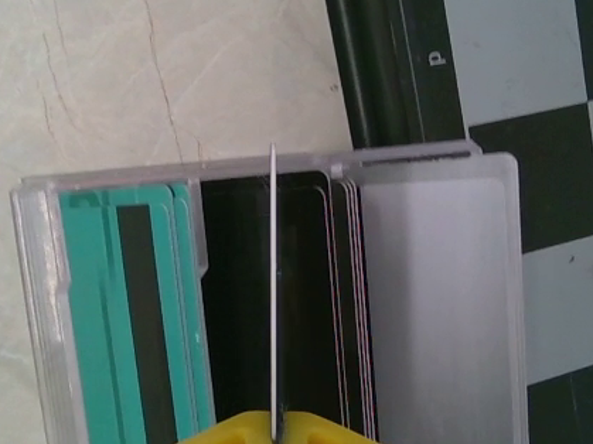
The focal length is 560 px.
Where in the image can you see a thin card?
[273,293]

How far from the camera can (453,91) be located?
15.5cm

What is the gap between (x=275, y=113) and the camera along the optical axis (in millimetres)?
184

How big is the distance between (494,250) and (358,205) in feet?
0.107

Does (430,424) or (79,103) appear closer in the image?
(430,424)

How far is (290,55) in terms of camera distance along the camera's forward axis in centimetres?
18.4

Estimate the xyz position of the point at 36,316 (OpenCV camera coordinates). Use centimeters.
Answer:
(-8.1, 2.9, 16.7)

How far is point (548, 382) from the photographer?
169 millimetres

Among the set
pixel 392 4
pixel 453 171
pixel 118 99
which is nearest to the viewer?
pixel 453 171

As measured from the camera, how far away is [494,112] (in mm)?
159

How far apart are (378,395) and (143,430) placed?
2.40 inches

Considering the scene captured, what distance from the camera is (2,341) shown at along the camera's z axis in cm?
16.6

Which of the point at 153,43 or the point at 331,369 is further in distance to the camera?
the point at 153,43

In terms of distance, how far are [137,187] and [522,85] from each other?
0.362 feet

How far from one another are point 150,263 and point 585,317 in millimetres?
130

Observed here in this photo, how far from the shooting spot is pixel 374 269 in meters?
0.137

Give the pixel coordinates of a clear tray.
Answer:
(58,348)

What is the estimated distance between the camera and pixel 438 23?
0.153m

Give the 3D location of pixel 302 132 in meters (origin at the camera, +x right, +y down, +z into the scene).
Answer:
(0.002, -0.030, 0.186)
